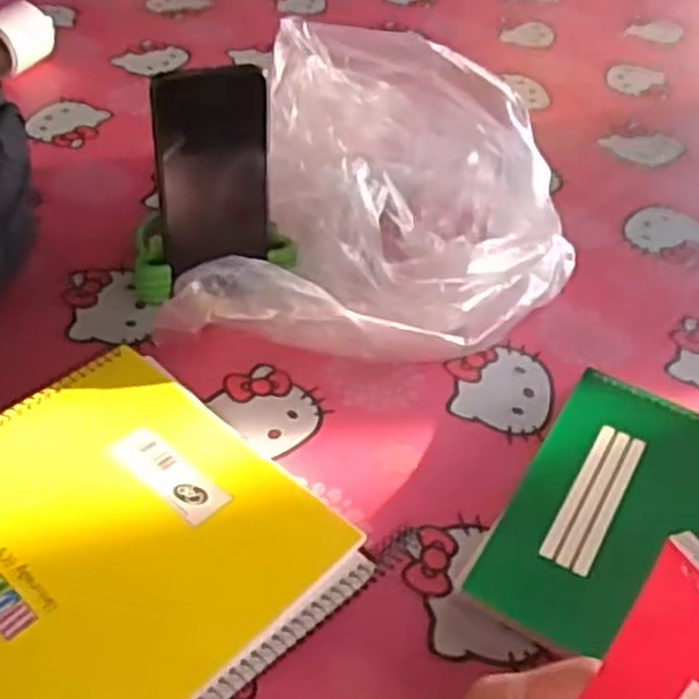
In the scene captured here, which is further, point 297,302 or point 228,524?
point 297,302

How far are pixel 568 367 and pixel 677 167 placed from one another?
32.1cm

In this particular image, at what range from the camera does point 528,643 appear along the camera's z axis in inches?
17.91

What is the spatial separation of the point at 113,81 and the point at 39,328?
39.2cm

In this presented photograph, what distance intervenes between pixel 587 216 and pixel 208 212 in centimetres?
32.4

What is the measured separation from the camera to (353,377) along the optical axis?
22.95 inches

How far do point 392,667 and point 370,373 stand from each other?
0.675 feet

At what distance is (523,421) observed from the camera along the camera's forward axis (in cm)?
57.0

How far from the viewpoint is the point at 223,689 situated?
15.58 inches

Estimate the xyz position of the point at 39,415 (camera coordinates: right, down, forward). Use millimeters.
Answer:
(-179, 38, 496)

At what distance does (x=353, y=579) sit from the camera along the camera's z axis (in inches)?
17.37

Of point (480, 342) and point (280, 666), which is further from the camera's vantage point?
point (480, 342)

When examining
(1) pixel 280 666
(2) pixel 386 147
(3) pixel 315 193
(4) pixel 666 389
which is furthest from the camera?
(2) pixel 386 147

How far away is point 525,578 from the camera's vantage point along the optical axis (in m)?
0.468

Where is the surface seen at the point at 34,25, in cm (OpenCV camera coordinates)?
(-31.5, -32.3, 84.6)

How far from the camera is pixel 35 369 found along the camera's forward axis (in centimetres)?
57.3

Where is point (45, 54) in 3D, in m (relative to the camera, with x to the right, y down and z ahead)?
(-0.311, -0.302, 0.868)

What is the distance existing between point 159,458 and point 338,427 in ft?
0.408

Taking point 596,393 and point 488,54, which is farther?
point 488,54

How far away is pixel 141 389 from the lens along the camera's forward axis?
1.682 ft

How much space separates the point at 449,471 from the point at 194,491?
0.526 ft

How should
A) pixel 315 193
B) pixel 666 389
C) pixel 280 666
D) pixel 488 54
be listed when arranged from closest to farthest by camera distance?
pixel 280 666
pixel 666 389
pixel 315 193
pixel 488 54

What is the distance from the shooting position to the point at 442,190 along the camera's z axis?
674mm
